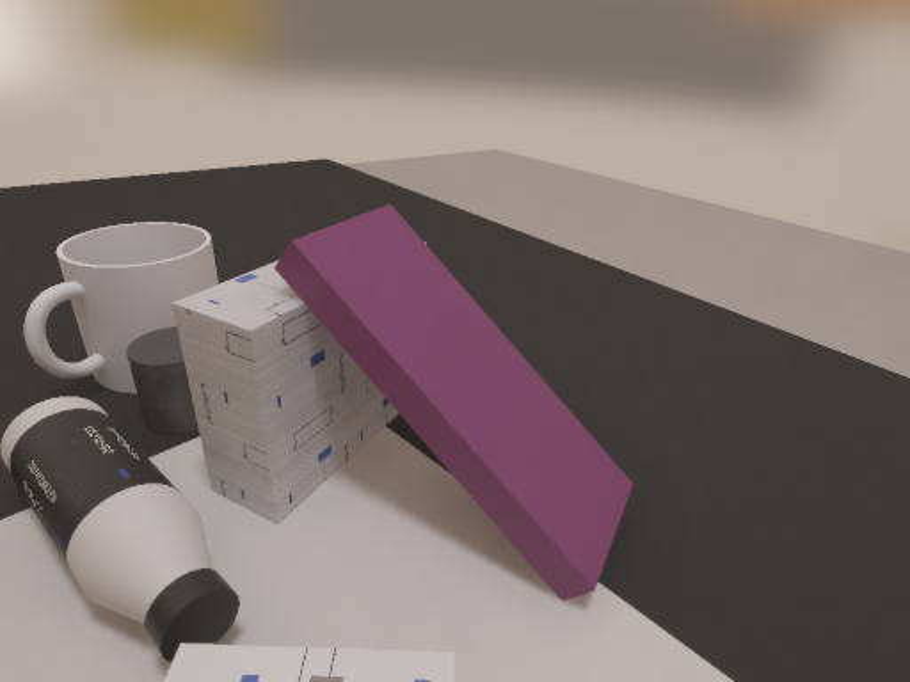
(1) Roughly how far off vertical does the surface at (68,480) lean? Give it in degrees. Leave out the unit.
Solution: 63
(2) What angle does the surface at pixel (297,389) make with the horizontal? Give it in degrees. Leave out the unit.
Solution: 90
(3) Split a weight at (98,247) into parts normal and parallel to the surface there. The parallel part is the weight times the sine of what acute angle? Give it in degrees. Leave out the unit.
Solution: 90
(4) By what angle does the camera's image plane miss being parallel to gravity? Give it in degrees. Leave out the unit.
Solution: 29
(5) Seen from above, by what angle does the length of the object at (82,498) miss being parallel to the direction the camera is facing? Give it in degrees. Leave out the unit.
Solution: 50
